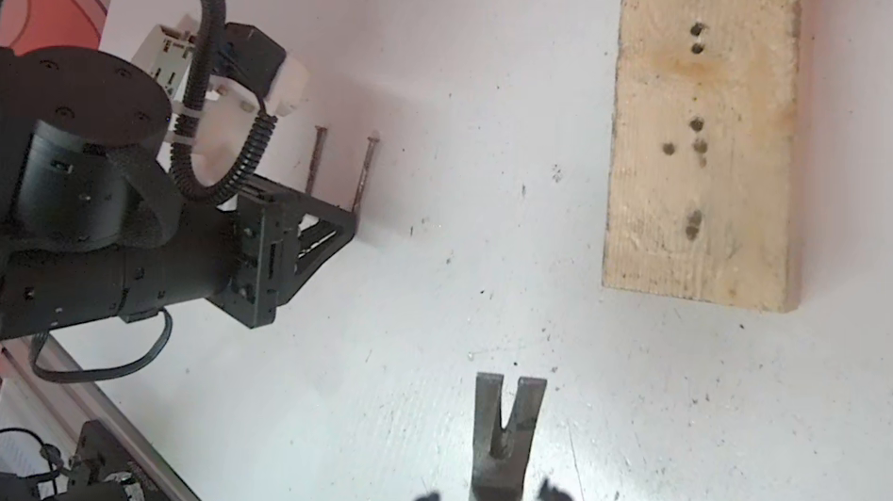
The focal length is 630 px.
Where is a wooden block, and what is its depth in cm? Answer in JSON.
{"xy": [707, 54], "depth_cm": 28.3}
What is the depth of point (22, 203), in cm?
24.6
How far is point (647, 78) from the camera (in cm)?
29.7
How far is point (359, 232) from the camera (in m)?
0.439
